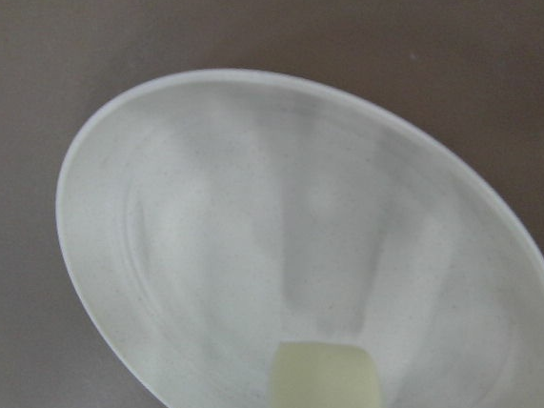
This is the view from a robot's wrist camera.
<question>Point (x=225, y=132) vs point (x=192, y=239): is the first one nearer the camera? Reply YES or NO.</question>
<answer>YES.</answer>
<question>In this image, which is closer: the white plate seen at (x=261, y=209) or point (x=0, y=313)? Answer in a sentence.</question>
<answer>Of the white plate seen at (x=261, y=209) and point (x=0, y=313), nearest the camera position is the white plate seen at (x=261, y=209).</answer>
<question>Please report the distance between the lens and point (x=313, y=207). Report lengths in inches. Answer in a sentence.</question>
<answer>The z-distance from the camera to point (x=313, y=207) is 6.1 in.</answer>
<question>Quick one: depth of the pale chunk seen at (x=326, y=393), in inches? Answer in a sentence.</question>
<answer>Measured from the camera, the pale chunk seen at (x=326, y=393) is 5.7 in away.</answer>
<question>Would you say point (x=307, y=331) or point (x=407, y=127) is farther from the camera? Answer in a sentence.</question>
<answer>Comparing point (x=307, y=331) with point (x=407, y=127), the object at greater depth is point (x=307, y=331).</answer>
<question>What's the camera's distance to point (x=304, y=374), in inches? Answer in a sentence.</question>
<answer>Point (x=304, y=374) has a depth from the camera of 5.8 in.</answer>
